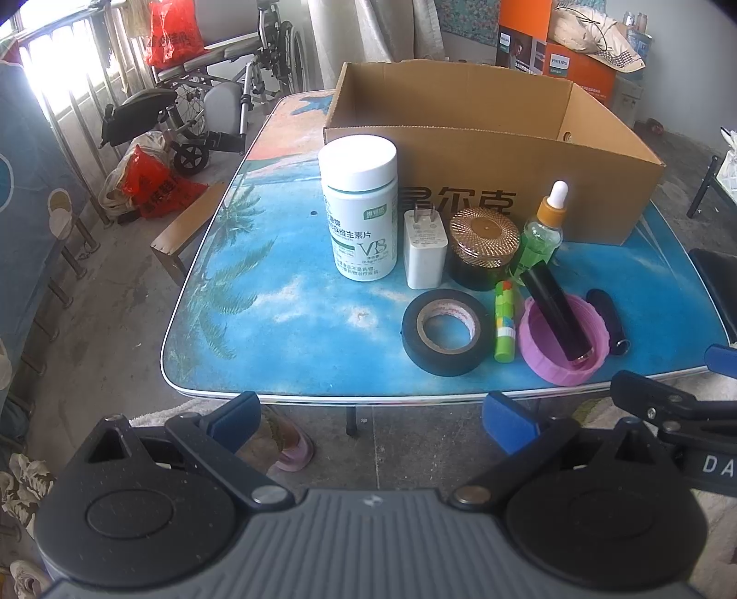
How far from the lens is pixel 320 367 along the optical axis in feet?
0.815

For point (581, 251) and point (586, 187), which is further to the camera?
point (581, 251)

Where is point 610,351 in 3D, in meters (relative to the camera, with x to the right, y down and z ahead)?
(0.200, 0.031, 0.238)

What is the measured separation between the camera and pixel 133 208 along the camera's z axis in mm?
1156

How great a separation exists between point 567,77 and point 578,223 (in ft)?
4.452

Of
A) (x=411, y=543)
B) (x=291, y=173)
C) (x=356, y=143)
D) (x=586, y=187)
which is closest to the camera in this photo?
(x=411, y=543)

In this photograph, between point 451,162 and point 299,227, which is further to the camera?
point 299,227

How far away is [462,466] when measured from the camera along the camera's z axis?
65.3cm

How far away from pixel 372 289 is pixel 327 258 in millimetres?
55

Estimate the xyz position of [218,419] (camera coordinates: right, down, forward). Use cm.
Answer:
(-4.7, 3.2, 9.5)

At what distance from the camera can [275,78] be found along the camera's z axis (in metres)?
1.187

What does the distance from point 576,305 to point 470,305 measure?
0.092m

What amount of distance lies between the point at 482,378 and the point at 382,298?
0.335ft

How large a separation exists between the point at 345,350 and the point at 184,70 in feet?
4.599

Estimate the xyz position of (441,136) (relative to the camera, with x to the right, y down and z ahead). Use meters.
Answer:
(0.050, -0.128, 0.221)

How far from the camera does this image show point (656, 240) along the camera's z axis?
0.325 metres

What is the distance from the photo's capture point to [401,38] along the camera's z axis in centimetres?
106.0

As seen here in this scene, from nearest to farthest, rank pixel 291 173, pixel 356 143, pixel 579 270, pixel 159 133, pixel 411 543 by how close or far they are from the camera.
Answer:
pixel 411 543, pixel 356 143, pixel 579 270, pixel 291 173, pixel 159 133

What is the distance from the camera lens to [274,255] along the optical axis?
0.314 meters

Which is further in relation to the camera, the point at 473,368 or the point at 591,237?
the point at 591,237

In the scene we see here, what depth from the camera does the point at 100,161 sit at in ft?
3.550

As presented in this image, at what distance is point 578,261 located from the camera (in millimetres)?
300

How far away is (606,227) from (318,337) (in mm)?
304
